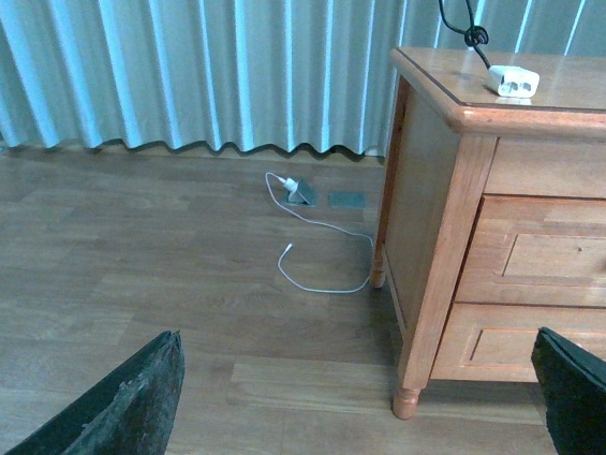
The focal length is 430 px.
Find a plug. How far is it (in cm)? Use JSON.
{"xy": [510, 81], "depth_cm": 42.5}
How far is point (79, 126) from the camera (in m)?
1.603
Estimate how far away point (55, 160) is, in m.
1.586
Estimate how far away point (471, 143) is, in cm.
42.6
